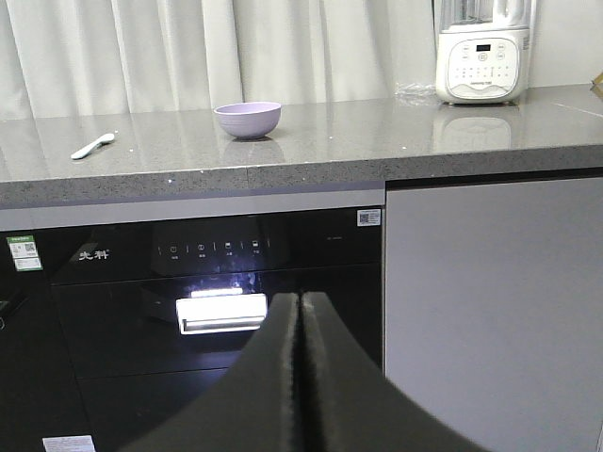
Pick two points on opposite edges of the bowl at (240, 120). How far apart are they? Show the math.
Real size ≈ 11.3 cm
Endpoints: (219, 120), (278, 120)
Size in the image = 278 − 219 = 59 px
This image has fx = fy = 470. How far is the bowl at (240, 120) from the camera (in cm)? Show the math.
Depth = focal length × real size / size in the image = 470 × 11.3 / 59 = 90.0 cm
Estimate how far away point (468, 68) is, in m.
1.076
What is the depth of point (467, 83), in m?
1.089
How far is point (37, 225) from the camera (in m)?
0.789
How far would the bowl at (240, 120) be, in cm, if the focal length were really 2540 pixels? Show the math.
Depth = focal length × real size / size in the image = 2540 × 11.3 / 59 = 486.5 cm
